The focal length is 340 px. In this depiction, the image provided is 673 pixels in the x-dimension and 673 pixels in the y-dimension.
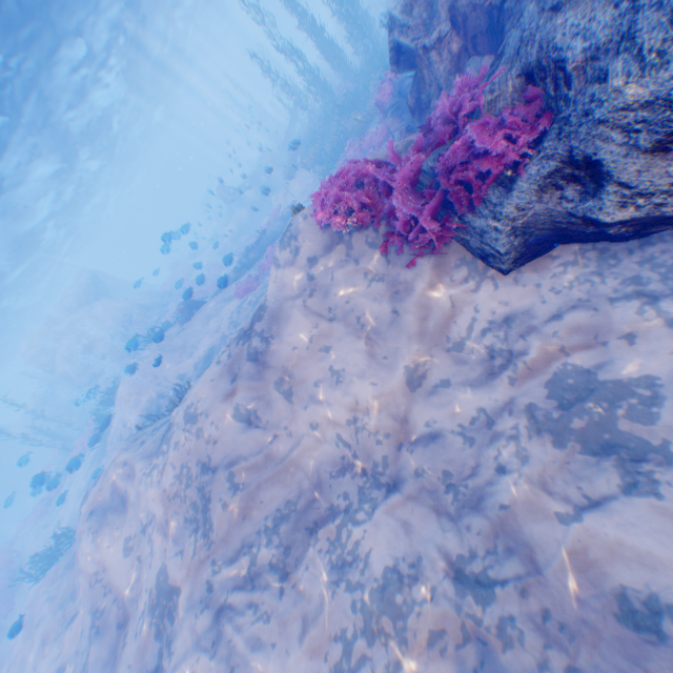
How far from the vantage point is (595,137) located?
11.7ft

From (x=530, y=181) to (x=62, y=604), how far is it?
15.0 meters

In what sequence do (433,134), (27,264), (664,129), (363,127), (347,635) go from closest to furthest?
(664,129), (347,635), (433,134), (363,127), (27,264)

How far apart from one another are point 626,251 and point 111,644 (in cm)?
1164

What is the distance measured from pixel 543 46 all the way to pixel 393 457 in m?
5.59

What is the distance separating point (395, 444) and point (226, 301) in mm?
14134

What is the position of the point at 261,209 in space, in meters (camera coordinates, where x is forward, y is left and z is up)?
(33.56, 7.50, 12.64)

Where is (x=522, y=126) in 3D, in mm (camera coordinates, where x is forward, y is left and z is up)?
(4219, -2327, 2630)

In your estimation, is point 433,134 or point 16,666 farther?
point 16,666

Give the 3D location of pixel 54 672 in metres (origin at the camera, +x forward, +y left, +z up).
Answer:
(8.55, 7.17, -8.53)

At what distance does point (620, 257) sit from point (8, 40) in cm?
2059

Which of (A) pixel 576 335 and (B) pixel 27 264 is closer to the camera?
(A) pixel 576 335

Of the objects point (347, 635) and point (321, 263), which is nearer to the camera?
point (347, 635)

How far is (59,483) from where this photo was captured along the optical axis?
13.8 m

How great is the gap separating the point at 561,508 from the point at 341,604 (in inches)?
114

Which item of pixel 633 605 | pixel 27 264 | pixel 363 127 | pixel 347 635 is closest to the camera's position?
pixel 633 605

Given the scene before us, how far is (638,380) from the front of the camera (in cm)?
371

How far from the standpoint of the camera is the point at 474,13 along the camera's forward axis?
666cm

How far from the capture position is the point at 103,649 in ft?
23.1

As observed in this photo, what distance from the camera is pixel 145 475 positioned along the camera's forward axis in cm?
738

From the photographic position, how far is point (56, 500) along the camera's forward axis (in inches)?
899

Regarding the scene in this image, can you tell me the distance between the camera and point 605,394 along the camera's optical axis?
3.84m

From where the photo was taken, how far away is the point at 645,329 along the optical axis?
389cm
